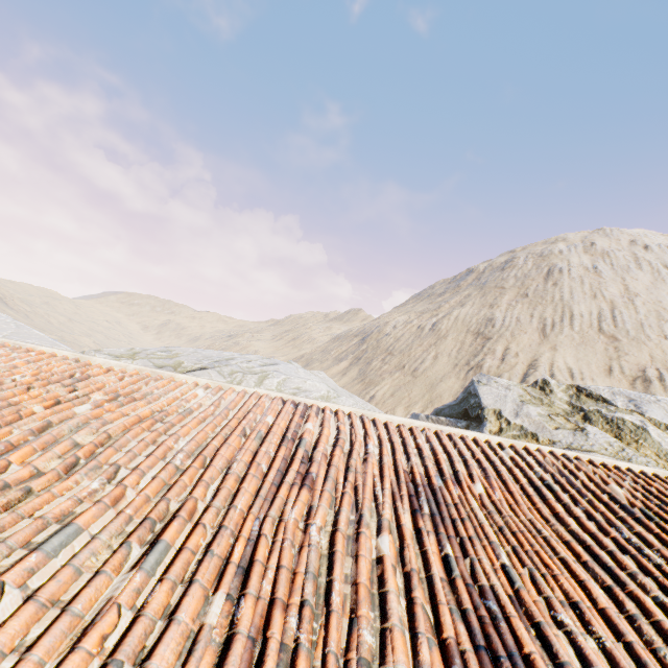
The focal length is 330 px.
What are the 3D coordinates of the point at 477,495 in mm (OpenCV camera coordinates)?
(1486, 1670, 3459)

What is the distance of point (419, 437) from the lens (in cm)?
455

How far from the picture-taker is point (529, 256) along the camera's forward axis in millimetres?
64375

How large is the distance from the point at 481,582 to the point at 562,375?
36.3m

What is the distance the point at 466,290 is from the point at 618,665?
224 ft

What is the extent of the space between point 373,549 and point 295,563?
616 mm

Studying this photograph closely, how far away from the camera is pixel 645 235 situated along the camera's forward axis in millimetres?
62156

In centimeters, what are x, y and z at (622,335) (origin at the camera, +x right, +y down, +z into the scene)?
(3208, 17, 3712)

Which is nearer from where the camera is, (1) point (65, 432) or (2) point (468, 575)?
(2) point (468, 575)

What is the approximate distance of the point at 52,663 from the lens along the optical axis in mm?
1551

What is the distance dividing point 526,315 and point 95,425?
50.9m

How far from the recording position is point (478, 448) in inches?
183

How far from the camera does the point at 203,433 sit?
3646mm

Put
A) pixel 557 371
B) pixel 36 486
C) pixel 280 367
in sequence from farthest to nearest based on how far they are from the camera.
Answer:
1. pixel 557 371
2. pixel 280 367
3. pixel 36 486

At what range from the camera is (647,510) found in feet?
12.3

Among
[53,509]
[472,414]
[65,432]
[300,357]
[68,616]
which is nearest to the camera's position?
[68,616]

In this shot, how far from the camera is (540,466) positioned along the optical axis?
4430 millimetres

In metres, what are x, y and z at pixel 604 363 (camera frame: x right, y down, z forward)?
(27.27, 2.99, 33.62)

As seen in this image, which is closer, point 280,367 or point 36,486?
point 36,486

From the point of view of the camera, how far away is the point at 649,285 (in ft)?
151

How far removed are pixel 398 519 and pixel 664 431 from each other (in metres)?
13.3

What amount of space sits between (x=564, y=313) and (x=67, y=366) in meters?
50.8
